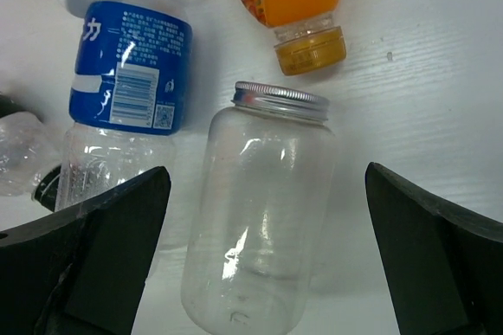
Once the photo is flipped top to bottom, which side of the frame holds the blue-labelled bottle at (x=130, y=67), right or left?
left

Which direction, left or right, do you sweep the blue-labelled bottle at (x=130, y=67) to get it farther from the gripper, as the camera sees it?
left

